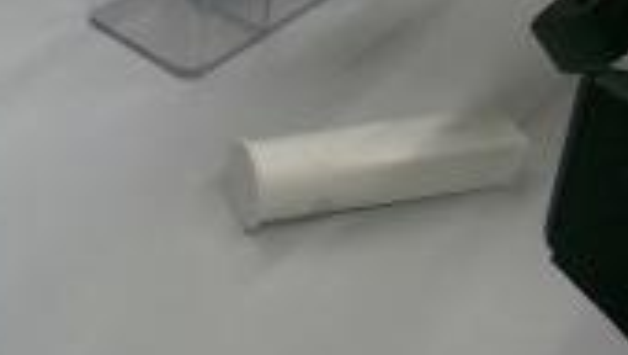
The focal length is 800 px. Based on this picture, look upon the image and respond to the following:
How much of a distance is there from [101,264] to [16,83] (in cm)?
9.2

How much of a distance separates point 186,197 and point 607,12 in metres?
0.12

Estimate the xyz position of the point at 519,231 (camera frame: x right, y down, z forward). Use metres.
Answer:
(0.059, 0.016, 0.262)

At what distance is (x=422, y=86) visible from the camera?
311mm

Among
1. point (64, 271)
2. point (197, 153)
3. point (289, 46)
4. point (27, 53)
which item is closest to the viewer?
point (64, 271)

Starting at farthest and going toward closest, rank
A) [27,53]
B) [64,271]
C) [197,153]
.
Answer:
1. [27,53]
2. [197,153]
3. [64,271]

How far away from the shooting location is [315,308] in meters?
0.23

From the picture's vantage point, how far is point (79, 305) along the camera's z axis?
8.41 inches

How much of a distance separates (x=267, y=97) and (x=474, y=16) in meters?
0.11

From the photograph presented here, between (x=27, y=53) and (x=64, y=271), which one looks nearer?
(x=64, y=271)

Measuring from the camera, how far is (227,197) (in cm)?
25.2

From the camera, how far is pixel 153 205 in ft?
0.81

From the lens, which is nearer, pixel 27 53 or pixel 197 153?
pixel 197 153

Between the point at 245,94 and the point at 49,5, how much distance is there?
0.313 ft

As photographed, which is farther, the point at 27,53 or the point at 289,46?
the point at 289,46

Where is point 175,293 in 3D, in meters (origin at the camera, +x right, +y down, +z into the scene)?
(-0.039, 0.032, 0.222)

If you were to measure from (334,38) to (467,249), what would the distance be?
112 millimetres

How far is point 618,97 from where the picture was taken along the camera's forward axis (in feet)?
0.30

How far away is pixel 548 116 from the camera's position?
0.31m

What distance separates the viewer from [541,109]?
12.23 inches

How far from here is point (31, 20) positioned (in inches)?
12.06

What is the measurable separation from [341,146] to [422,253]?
3.9 cm

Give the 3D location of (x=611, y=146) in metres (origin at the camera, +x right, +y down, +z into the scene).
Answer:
(0.030, -0.003, 0.093)
